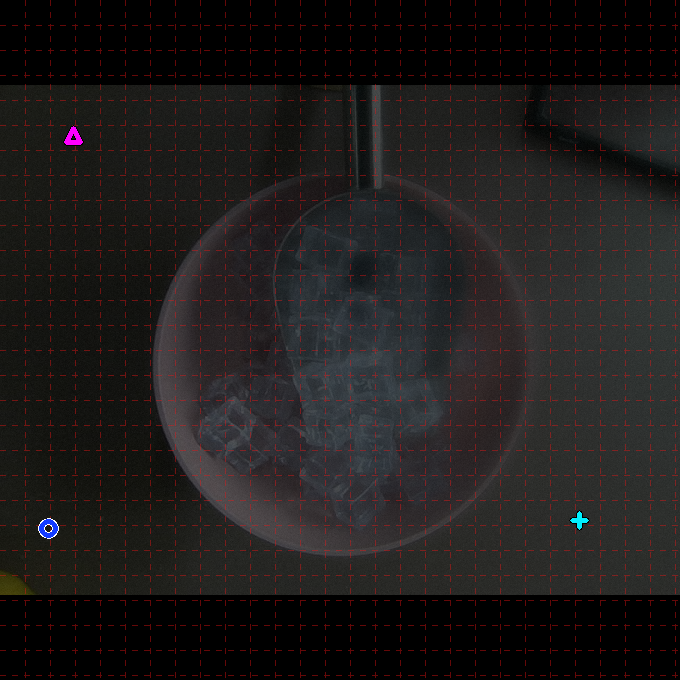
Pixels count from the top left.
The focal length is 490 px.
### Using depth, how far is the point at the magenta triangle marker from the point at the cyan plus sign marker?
About 46.1 cm, straight-line.

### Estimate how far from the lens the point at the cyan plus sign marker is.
Maybe 38.9 cm.

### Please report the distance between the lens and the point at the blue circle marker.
I'd say 32.2 cm.

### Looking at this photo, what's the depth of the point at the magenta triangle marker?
31.7 cm or so.

